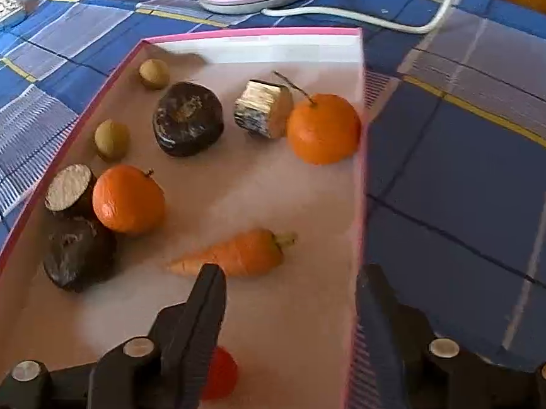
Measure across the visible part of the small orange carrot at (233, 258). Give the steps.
True span ≈ 1.8 cm
Edges: (227, 239), (239, 276)
Apparent span = √((239 − 227)² + (276 − 239)²) = 39 px
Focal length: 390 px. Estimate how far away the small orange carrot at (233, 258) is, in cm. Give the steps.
Distance from the camera = focal length × true span / apparent span = 390 × 1.8 / 39 = 18.0 cm
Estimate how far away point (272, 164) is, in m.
0.227
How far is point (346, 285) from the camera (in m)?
0.171
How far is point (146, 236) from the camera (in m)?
0.201
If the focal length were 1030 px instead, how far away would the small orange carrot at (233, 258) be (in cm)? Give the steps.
Distance from the camera = focal length × true span / apparent span = 1030 × 1.8 / 39 = 47.5 cm
